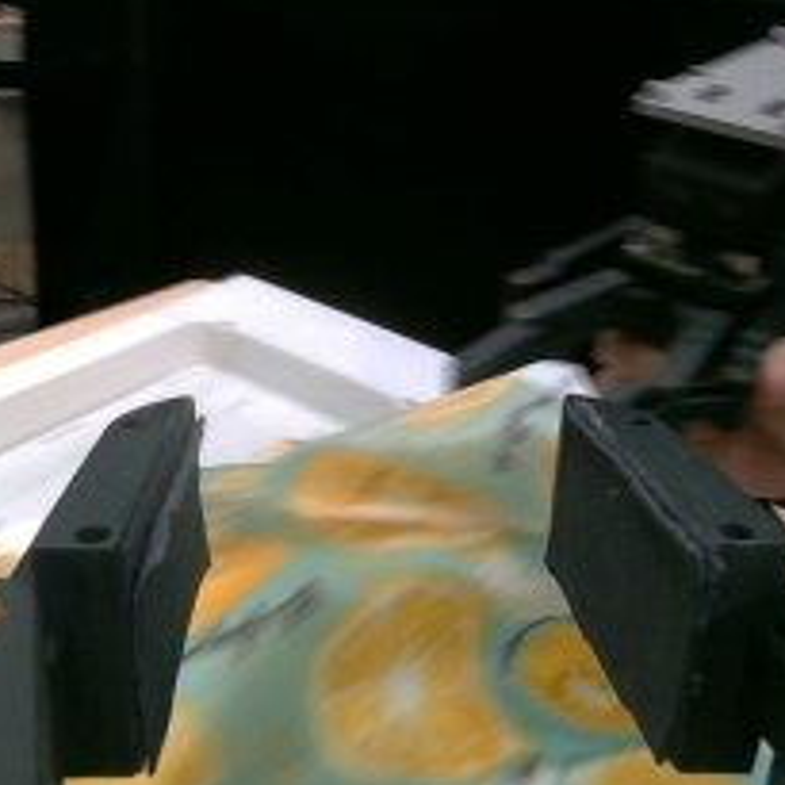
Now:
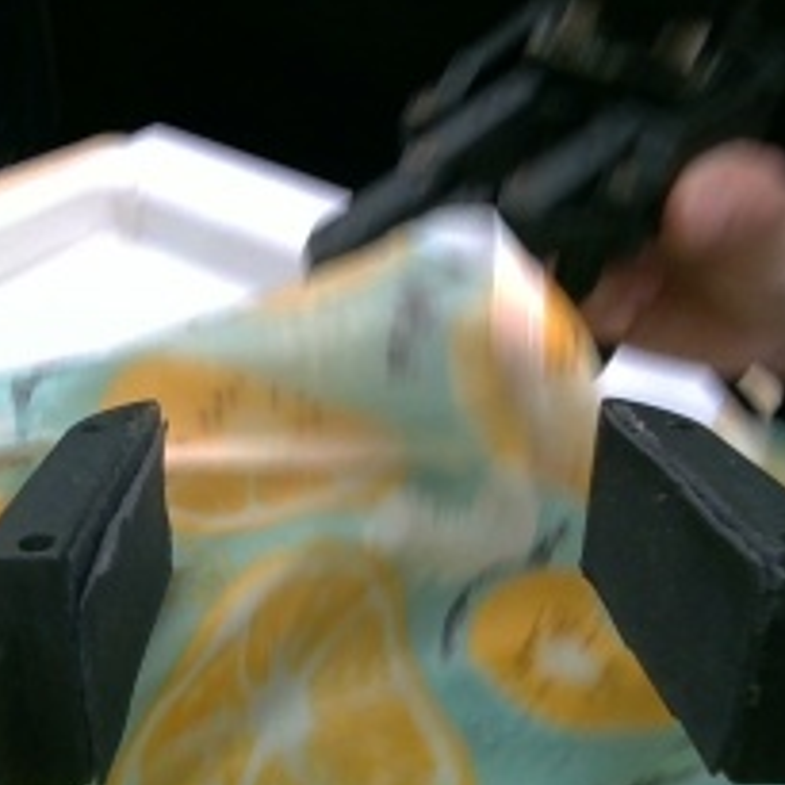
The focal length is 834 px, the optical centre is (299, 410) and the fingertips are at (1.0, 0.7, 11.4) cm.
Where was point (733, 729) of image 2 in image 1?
[677, 718]
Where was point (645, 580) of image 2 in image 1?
[601, 573]
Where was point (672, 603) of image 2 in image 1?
[624, 596]
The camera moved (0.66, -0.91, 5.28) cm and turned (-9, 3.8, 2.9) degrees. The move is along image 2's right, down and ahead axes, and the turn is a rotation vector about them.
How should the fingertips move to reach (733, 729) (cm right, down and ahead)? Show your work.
In image 1: (677, 718)
Lens distortion: small
Without the rotation = (677, 718) rotated by (9, -3.8, -2.9) degrees = (609, 554)
Disparity in y = 554 − 729 = -175 px
Pixels from centre = 554 − 410 = 144 px
Depth = (focal length × move down − pixels from centre × move ahead) / disparity = (834 × (-0.91) − 144 × 5.28) / (-175) = (-758.94 − 760.32) / (-175) = -1519.26 / (-175) = 8.7 cm
Right of the camera = (x − centre x) × depth / focal length = (733 − 299) × 8.7 / 834 = 4.5 cm
Down from the camera = (y − centre y) × depth / focal length = (729 − 410) × 8.7 / 834 = 3.3 cm
Offset = (right, down, depth) − fingertips = (4.5, 3.3, 8.7) − (1.0, 0.7, 11.4) = (3.5, 2.6, -2.7) cm
If I closed now, would that point be between the fingertips? maybe
